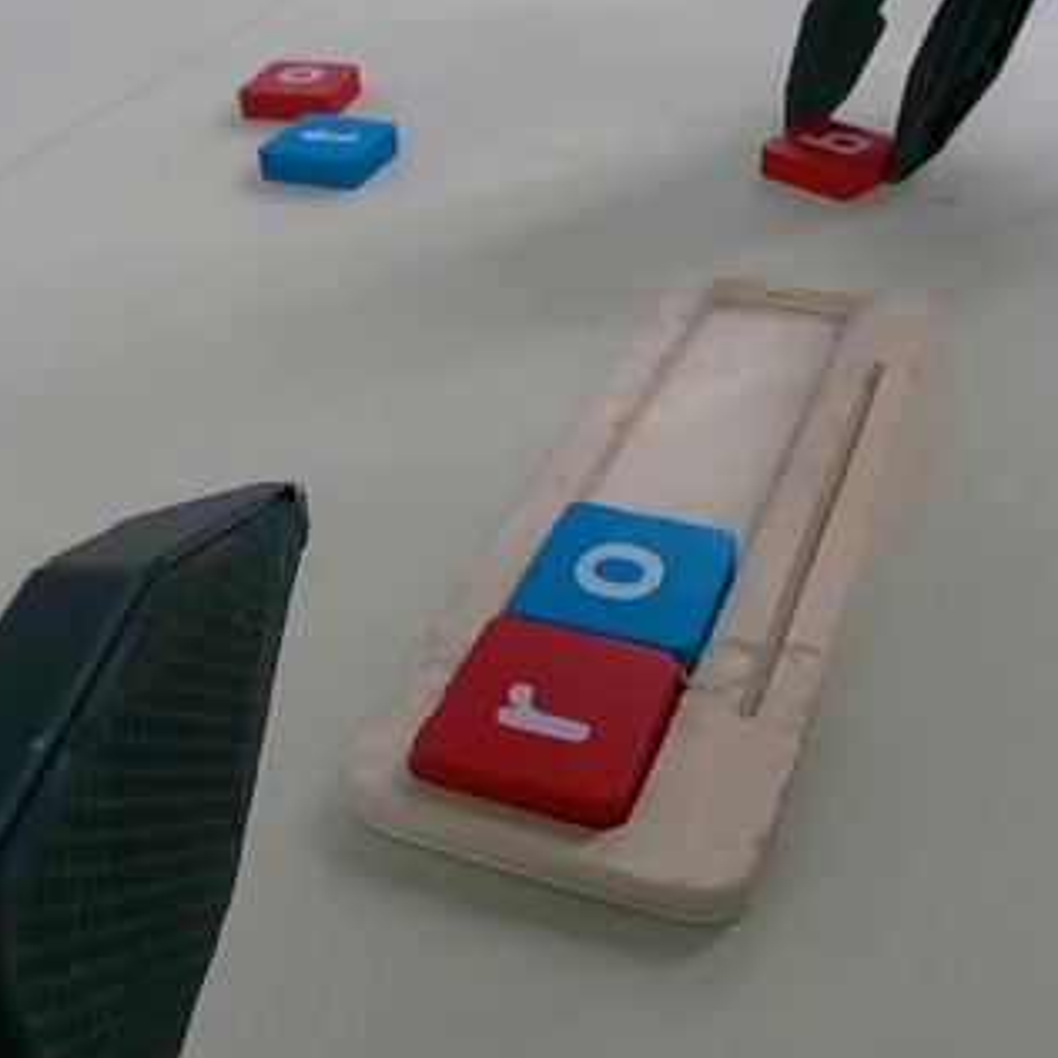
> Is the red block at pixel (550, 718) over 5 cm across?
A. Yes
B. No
B. No
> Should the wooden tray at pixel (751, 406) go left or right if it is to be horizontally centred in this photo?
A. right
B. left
B. left
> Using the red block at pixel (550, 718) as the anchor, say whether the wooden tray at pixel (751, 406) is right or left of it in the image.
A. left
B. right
B. right
